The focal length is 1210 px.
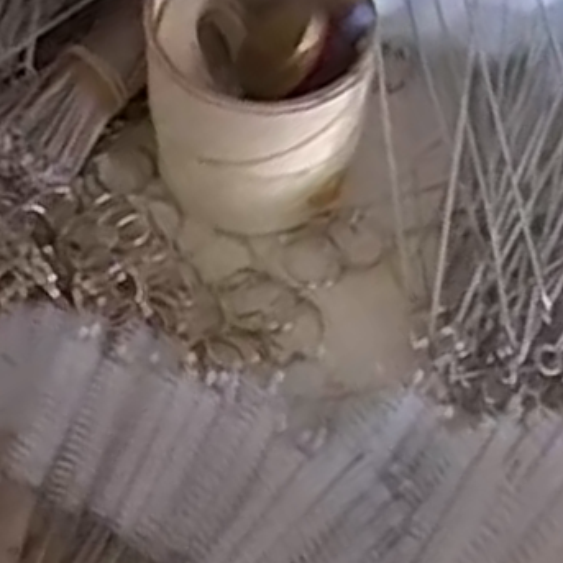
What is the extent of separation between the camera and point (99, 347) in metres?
0.41

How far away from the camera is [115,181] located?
48.2 cm

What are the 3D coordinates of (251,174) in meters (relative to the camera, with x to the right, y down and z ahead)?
(-0.011, -0.038, 0.431)

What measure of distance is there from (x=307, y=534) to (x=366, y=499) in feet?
0.07

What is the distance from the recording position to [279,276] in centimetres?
45.9

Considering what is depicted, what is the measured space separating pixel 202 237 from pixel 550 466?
21.0cm

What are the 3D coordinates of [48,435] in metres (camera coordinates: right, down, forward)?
(-0.077, 0.051, 0.396)

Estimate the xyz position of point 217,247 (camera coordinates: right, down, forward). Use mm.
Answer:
(-25, -13, 466)

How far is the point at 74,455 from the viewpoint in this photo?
393mm

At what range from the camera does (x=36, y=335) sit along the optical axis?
41.8cm

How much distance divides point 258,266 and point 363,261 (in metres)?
0.04

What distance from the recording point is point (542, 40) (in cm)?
45.4

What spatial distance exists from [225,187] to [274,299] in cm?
4.7

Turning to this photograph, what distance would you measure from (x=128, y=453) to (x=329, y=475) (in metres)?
0.07

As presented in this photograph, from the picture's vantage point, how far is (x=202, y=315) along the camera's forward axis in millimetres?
447

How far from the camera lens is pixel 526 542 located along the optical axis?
29.2 cm

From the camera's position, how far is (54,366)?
40.6 centimetres

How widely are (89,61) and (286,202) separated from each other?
0.09 m
